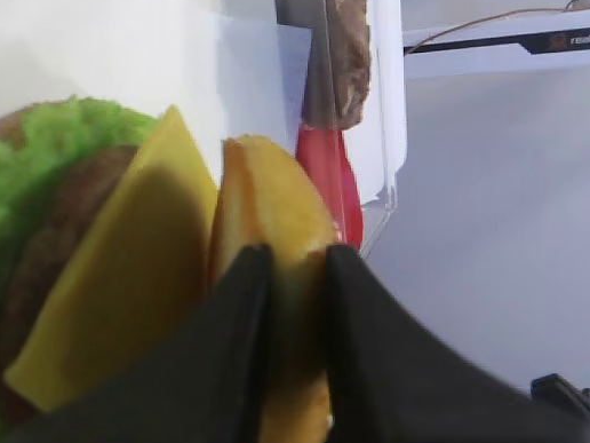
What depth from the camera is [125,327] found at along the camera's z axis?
138 millimetres

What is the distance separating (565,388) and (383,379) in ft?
1.305

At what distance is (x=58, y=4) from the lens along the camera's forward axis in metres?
0.181

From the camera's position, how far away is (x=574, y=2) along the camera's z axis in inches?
42.17

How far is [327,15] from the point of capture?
27.4cm

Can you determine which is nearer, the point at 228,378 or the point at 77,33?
the point at 228,378

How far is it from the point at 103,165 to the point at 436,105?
5.822 ft

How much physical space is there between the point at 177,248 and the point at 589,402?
0.378 meters

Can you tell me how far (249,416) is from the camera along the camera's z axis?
86 mm

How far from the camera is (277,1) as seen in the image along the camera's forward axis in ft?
0.942

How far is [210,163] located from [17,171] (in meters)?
0.131

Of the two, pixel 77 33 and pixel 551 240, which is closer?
pixel 77 33

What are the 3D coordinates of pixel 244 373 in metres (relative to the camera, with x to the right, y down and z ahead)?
(-0.007, 0.020, 0.076)

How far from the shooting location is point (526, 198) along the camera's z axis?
1786 mm

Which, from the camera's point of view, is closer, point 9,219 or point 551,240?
point 9,219

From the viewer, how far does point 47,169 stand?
0.153 meters

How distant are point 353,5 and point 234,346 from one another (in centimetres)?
23.5

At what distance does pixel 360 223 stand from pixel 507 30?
3.041ft

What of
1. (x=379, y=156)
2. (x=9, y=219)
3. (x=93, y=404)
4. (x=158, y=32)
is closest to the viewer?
(x=93, y=404)

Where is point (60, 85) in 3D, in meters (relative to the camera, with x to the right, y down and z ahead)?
(-0.077, -0.044, 0.180)

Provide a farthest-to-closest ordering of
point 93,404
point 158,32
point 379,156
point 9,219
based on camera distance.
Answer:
point 379,156, point 158,32, point 9,219, point 93,404

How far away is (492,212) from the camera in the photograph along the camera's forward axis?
1.837 metres

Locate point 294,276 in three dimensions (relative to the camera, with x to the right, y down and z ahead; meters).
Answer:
(0.000, 0.010, 0.107)
